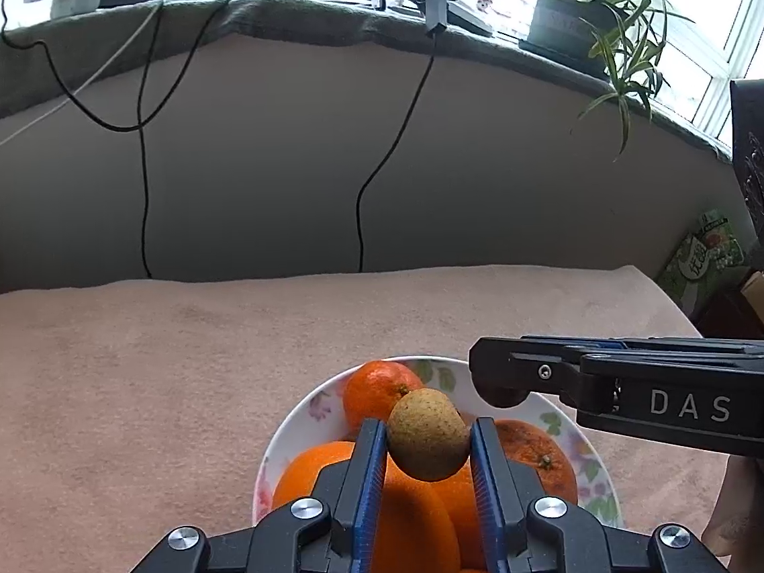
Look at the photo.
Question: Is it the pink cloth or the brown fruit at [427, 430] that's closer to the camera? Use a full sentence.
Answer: Of the two, the pink cloth and the brown fruit at [427, 430], the one nearest the camera is the brown fruit.

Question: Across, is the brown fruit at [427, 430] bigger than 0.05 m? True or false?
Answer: False.

